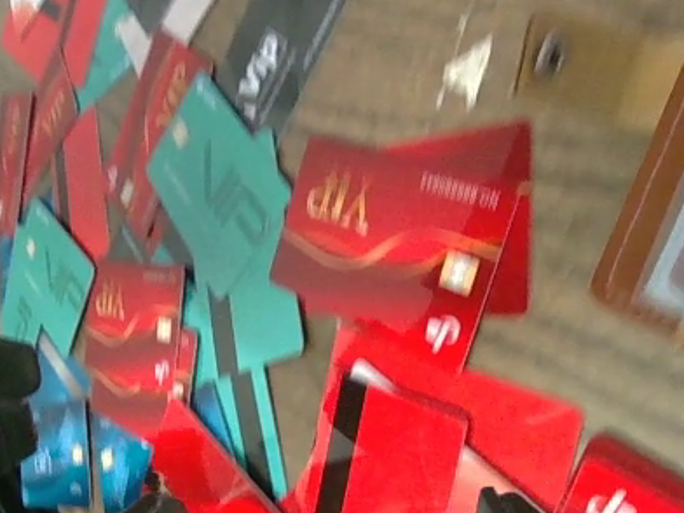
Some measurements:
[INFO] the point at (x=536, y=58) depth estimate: 14.7 cm
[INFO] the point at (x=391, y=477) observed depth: 20.0 cm
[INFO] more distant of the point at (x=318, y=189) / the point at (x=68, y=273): the point at (x=68, y=273)
